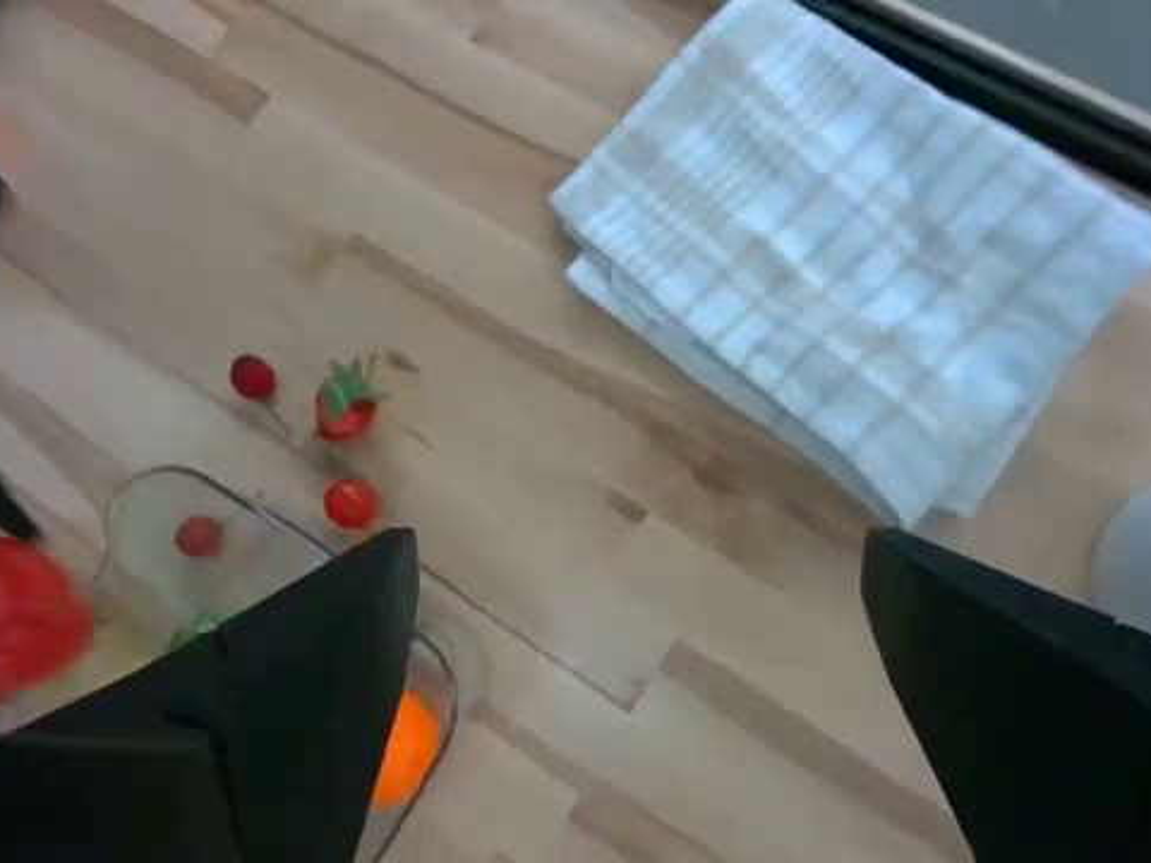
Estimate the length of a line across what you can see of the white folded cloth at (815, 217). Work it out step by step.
Real size ≈ 25.1 cm
Endpoints: (645, 92), (1050, 390)
Size in the image = √((1050 − 645)² + (390 − 92)²) = 503 px
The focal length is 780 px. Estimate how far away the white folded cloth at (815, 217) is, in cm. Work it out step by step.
Distance from the camera = focal length × real size / size in the image = 780 × 25.1 / 503 = 38.9 cm
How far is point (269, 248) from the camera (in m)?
0.442
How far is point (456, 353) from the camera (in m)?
0.418
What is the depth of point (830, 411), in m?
0.360
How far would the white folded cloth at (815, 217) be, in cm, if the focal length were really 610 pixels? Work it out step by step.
Distance from the camera = focal length × real size / size in the image = 610 × 25.1 / 503 = 30.4 cm
